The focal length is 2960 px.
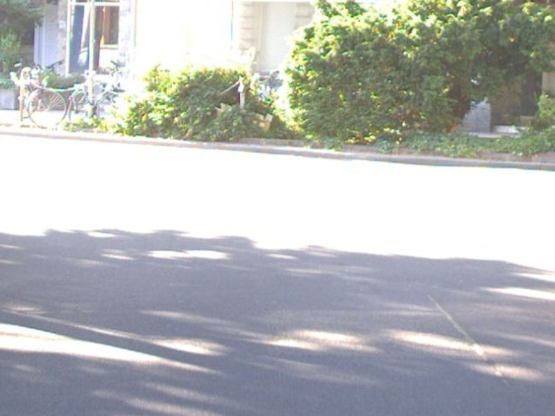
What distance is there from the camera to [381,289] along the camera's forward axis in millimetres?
19005

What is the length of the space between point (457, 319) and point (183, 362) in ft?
9.88

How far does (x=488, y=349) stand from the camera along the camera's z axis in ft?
51.5

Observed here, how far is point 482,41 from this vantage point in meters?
42.0

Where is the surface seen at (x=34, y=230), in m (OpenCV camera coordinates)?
(-2.01, 0.18, 24.59)

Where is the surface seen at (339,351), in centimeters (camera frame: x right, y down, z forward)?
(32, 74, 1546)

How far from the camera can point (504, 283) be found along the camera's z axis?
66.2 ft

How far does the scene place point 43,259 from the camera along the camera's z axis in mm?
21669

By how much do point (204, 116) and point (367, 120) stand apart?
157 inches

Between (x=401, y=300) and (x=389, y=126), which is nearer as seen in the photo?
(x=401, y=300)

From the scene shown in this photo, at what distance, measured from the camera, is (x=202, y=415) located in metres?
12.6

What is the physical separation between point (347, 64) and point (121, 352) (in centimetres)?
2851

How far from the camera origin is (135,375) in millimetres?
14249

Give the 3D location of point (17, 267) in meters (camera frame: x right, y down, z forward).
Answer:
(-1.83, 0.41, 20.85)

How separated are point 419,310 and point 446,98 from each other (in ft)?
79.1

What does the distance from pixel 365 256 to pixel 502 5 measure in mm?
21854

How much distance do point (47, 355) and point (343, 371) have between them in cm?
164

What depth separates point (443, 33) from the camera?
137 feet

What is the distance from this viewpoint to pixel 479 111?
143 ft
